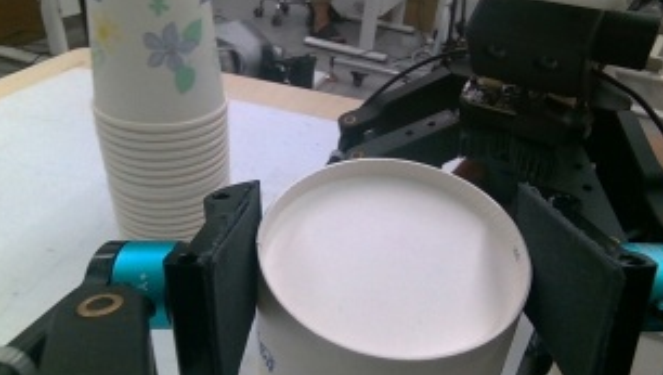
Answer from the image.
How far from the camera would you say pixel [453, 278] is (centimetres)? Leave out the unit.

9

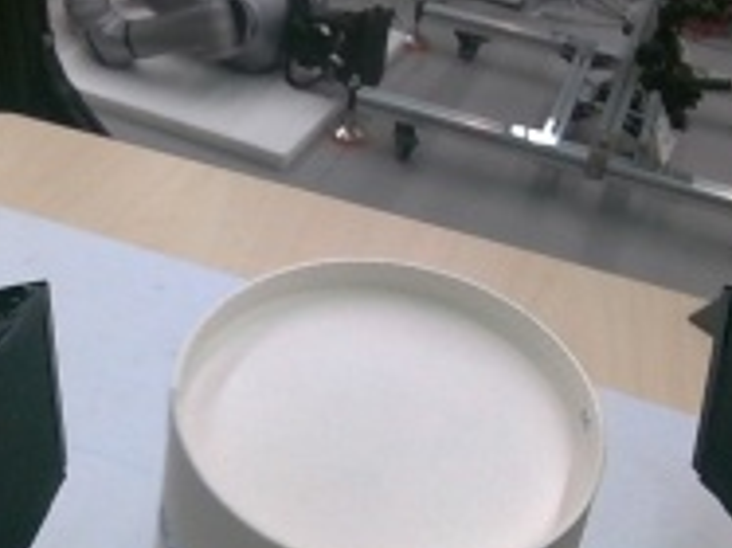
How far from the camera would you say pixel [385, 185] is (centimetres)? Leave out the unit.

165

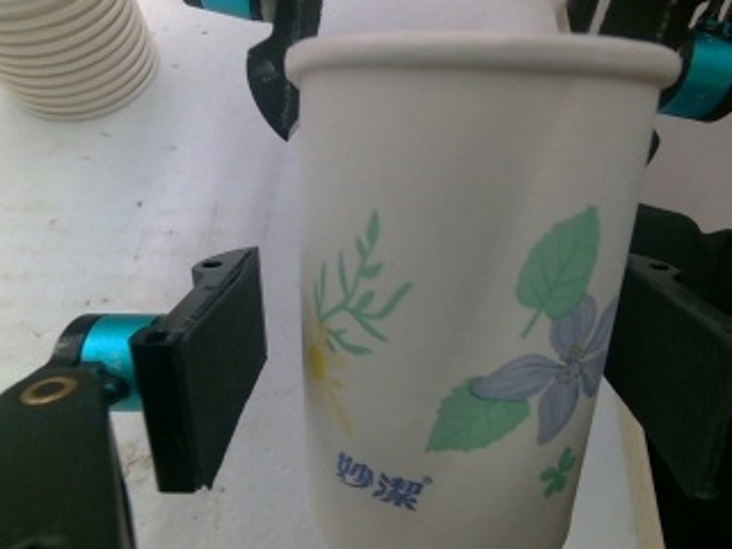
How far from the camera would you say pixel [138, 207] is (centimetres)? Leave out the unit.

22

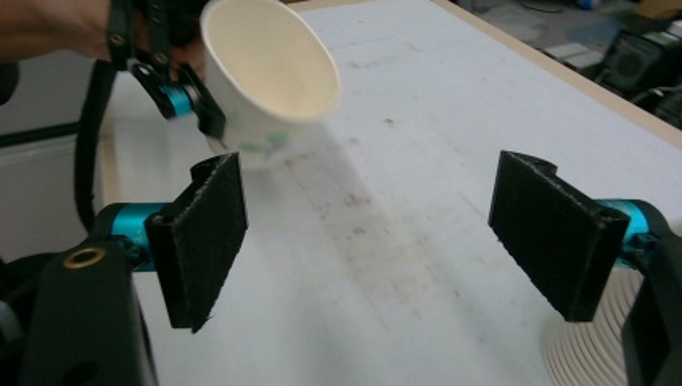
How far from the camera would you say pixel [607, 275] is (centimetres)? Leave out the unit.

8

